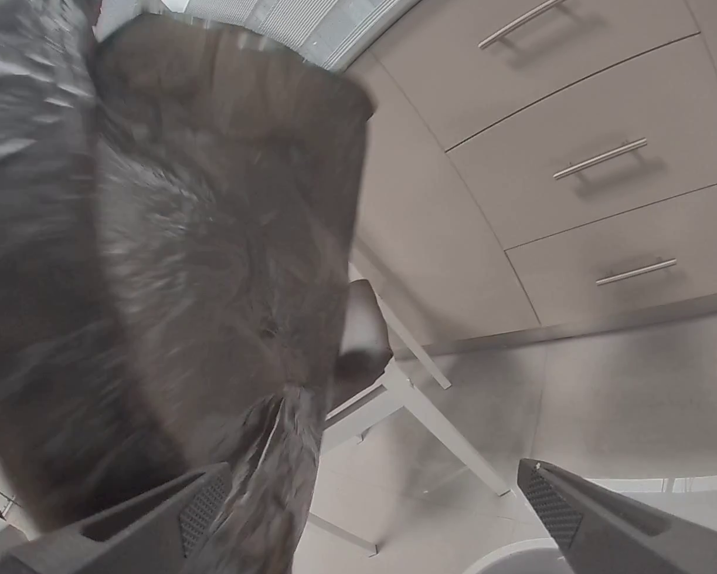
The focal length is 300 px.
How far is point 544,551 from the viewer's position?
0.21 m

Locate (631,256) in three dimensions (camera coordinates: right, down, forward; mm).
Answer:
(485, -64, 426)

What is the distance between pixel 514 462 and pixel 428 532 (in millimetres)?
238

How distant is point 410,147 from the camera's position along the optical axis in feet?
1.72

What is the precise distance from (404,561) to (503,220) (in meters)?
0.72

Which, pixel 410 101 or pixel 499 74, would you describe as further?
pixel 410 101

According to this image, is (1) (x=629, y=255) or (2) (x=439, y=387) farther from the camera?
(2) (x=439, y=387)

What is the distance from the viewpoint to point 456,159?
1.632ft

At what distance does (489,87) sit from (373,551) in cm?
91.5

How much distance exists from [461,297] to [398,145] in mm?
369

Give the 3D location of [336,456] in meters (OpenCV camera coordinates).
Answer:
(-0.074, 0.551, 0.903)

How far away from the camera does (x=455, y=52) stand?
0.38 metres

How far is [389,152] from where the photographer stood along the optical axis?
21.74 inches

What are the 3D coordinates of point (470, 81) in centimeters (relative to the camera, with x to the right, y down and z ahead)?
(16.7, -31.6, 40.0)

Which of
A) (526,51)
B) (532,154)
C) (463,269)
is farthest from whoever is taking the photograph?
(463,269)

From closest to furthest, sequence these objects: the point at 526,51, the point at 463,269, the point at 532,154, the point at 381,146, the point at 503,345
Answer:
the point at 526,51 < the point at 532,154 < the point at 381,146 < the point at 463,269 < the point at 503,345

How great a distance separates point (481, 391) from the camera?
2.431 ft

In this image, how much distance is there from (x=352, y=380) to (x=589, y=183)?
1.548ft

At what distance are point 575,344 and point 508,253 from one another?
329 mm

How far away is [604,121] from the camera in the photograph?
0.33 metres

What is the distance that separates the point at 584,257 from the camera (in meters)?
0.48

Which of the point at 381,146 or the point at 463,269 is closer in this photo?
the point at 381,146

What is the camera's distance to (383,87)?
0.47m
